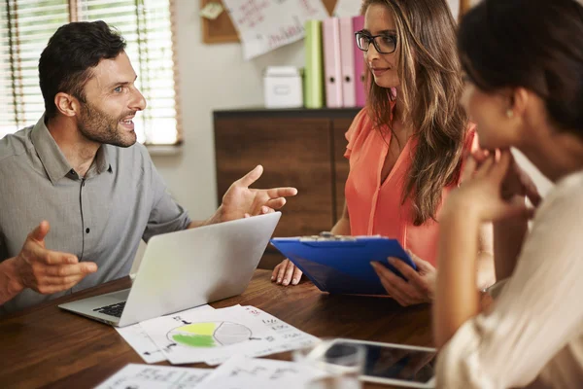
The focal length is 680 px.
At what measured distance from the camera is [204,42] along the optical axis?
12.3 ft

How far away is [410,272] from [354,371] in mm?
481

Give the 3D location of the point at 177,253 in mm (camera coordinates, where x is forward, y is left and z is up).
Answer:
(1322, 222, -114)

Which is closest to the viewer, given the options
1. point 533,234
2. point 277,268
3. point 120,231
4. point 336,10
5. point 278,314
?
point 533,234

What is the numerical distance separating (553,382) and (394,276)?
397mm

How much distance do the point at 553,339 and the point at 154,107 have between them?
334 cm

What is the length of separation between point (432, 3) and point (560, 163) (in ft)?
3.08

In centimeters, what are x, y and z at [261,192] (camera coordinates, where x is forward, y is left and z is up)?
(179, 8, 1)

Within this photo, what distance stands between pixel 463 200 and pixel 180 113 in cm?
303

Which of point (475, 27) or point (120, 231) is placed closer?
point (475, 27)

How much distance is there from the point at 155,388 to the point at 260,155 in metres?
2.20

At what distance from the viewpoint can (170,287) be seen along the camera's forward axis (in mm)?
1357

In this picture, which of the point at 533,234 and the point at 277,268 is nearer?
the point at 533,234

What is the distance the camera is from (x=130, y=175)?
82.0 inches

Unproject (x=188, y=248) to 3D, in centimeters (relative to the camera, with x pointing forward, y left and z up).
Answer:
(134, 20, -11)

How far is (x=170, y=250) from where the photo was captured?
1.31 metres

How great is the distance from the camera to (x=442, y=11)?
6.04ft

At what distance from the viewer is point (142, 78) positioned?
3963mm

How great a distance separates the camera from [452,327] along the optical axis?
1.02 meters

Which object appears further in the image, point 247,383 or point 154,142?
point 154,142

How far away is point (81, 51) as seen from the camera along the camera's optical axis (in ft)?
6.53

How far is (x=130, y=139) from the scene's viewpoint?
80.4 inches

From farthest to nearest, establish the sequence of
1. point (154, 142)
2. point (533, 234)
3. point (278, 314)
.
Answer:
point (154, 142) > point (278, 314) > point (533, 234)
